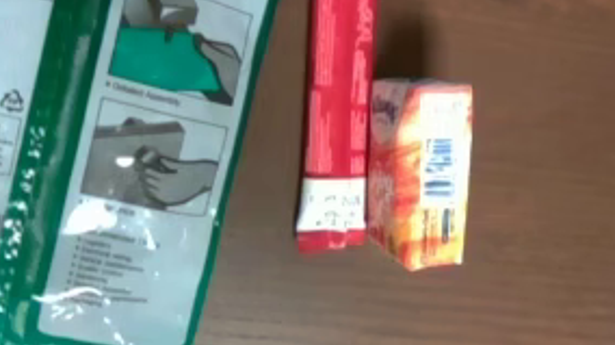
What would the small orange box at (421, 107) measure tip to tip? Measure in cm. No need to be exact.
8
